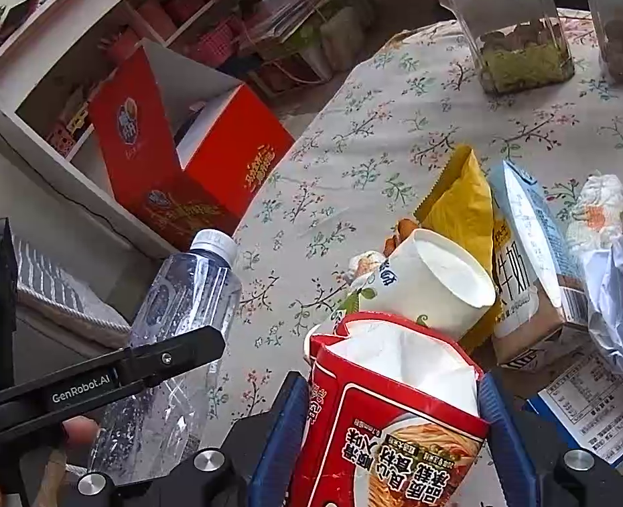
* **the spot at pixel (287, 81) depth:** 1353 millimetres
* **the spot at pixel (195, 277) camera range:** 238 millimetres
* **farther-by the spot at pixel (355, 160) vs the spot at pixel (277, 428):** 325 millimetres
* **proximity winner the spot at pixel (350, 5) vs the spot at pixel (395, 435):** the spot at pixel (395, 435)
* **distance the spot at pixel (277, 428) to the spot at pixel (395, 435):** 29 millimetres
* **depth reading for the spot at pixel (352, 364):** 102 millimetres
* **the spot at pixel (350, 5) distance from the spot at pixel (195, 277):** 1298 millimetres
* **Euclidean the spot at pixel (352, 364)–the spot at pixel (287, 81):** 1401 millimetres
